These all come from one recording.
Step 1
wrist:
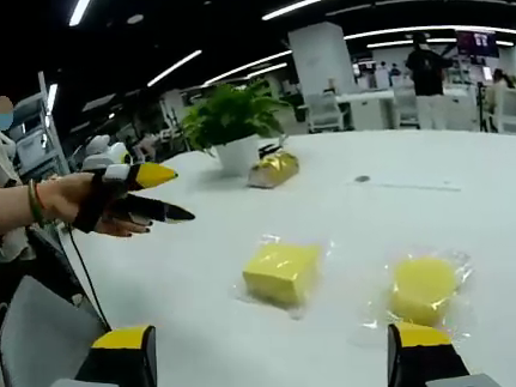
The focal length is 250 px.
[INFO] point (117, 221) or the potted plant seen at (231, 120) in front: point (117, 221)
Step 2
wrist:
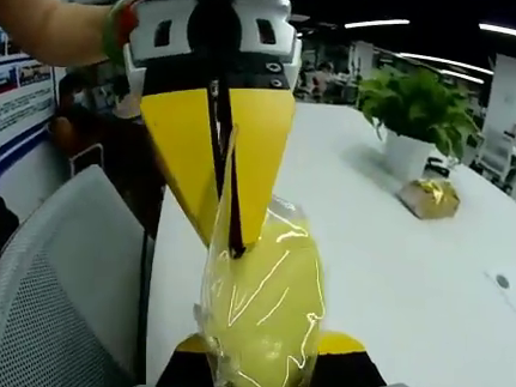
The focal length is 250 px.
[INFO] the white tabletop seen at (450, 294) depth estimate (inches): 11.4
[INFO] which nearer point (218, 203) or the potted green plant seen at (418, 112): point (218, 203)
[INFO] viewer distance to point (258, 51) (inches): 3.5
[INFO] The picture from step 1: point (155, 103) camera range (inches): 211.5
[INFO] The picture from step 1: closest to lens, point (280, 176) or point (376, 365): point (376, 365)
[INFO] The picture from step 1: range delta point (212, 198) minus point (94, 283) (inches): 11.3
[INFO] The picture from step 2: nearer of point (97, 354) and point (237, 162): point (237, 162)
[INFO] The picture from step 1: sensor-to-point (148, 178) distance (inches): 10.9
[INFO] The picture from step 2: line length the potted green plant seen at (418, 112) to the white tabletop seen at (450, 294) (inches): 17.2
